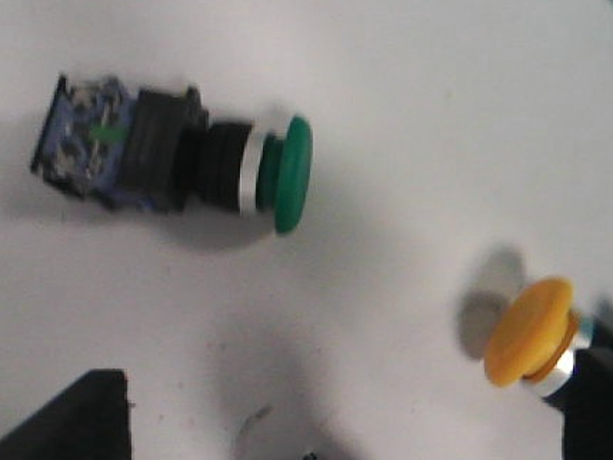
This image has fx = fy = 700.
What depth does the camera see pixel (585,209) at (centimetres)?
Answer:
That's 23.7 cm.
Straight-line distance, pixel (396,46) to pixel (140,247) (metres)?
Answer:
I get 0.114 m.
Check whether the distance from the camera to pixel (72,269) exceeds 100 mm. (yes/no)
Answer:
yes
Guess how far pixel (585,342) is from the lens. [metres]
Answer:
It's 0.194 m away.
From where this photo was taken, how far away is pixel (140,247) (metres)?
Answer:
Roughly 0.235 m from the viewpoint.
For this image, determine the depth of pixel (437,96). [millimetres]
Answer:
247 mm, roughly.
